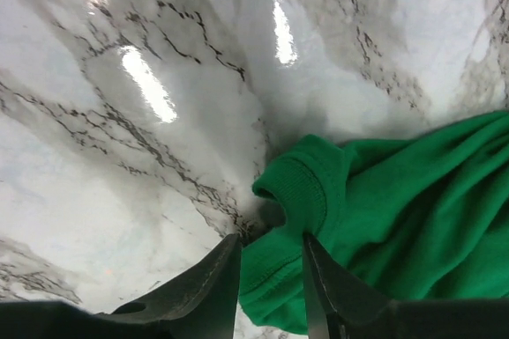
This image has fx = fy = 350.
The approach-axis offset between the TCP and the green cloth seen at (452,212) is 0.010 m.
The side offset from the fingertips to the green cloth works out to 0.080 m to the right.
